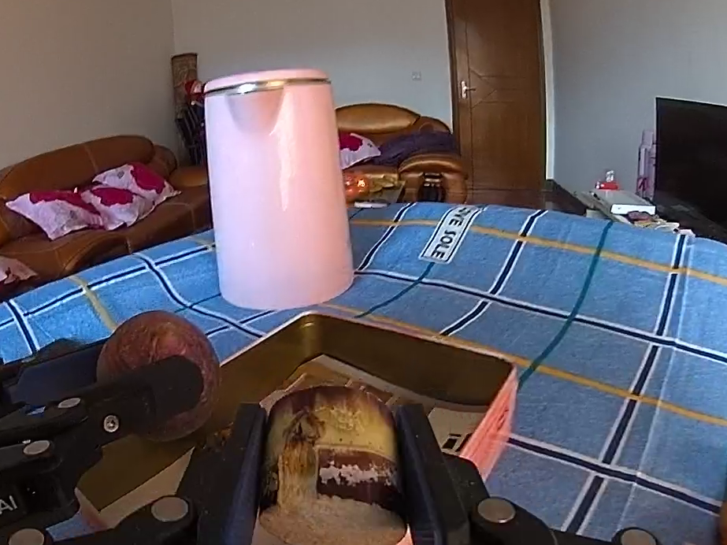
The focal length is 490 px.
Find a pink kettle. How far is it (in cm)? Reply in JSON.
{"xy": [275, 181], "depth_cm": 40.9}
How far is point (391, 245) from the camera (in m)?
0.519
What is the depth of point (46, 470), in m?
0.089
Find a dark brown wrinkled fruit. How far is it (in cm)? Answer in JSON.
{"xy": [148, 338], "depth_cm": 16.1}
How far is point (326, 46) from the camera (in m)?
3.932
